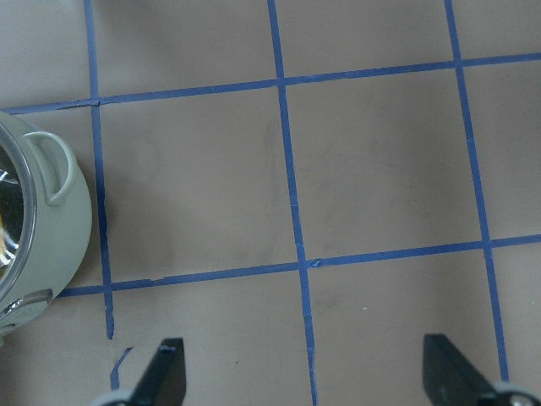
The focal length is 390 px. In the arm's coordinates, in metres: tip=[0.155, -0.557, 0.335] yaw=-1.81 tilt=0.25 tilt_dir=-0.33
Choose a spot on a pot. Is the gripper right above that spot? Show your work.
Pot: at (46, 211)
Where the gripper would land: (279, 288)
Offset right in the image ≈ -0.222 m
Offset up in the image ≈ 0.085 m
Image right, in the arm's axes = (cos(yaw), sin(yaw)) = (cos(-1.81), sin(-1.81)) = (-0.237, -0.972)
Image up, in the arm's axes = (-sin(yaw), cos(yaw)) = (0.972, -0.237)
Move = offset right × image right + offset up × image up = -0.222 × (-0.237, -0.972) + 0.085 × (0.972, -0.237) = (0.135, 0.196) m
Goal = tip + move = (0.155, -0.557) + (0.135, 0.196) = (0.290, -0.361) m
Length of the move = √(0.135² + 0.196²) = 0.238 m
Lined up (within 0.02 m)? 0.238 ≥ 0.02, so no
